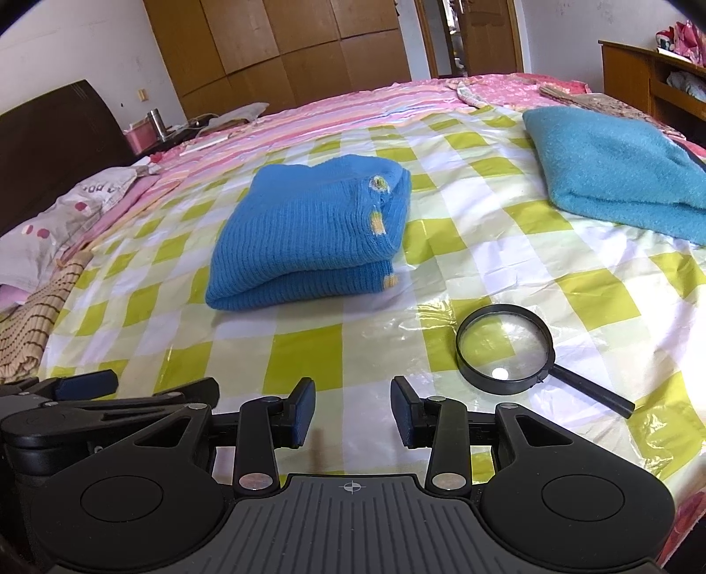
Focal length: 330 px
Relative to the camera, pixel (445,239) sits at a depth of 290 millimeters.
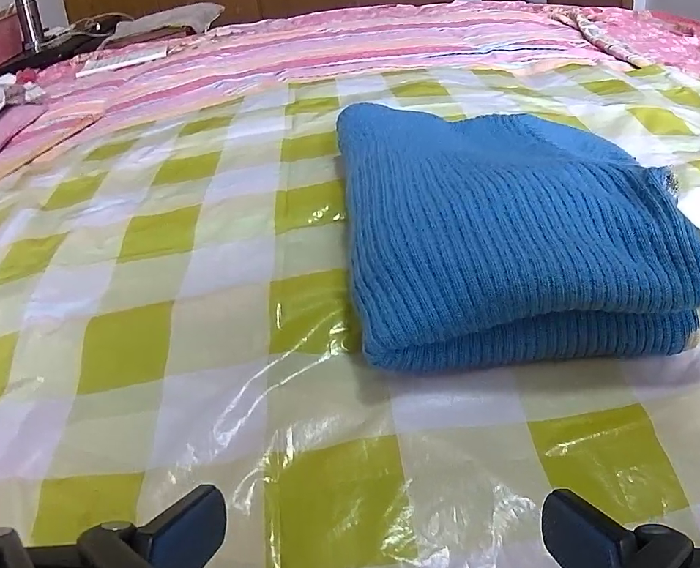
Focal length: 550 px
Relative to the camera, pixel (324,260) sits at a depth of 320 millimeters.
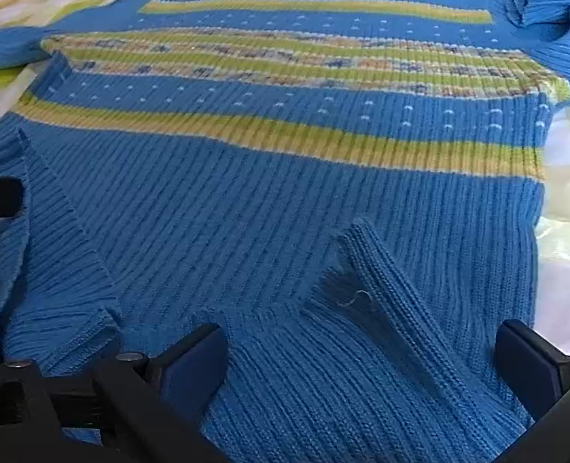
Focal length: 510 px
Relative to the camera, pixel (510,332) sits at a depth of 121 millimeters.
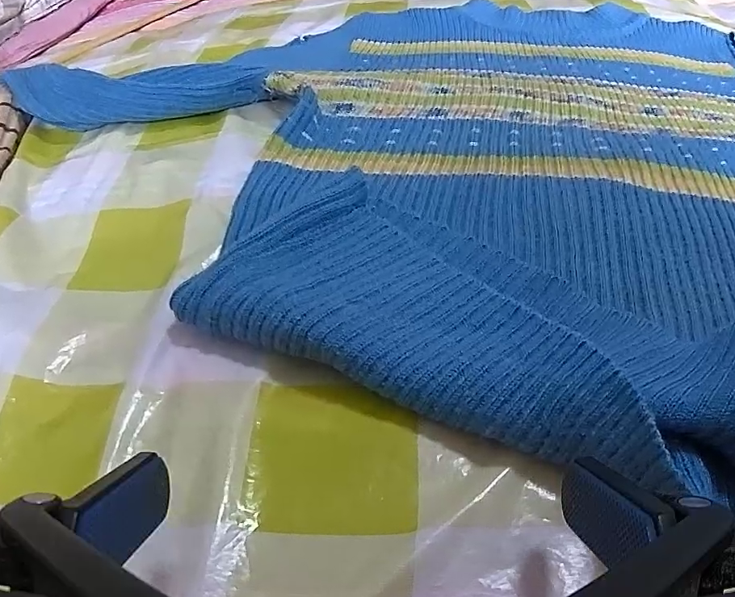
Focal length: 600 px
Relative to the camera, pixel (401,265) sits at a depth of 237 millimeters.
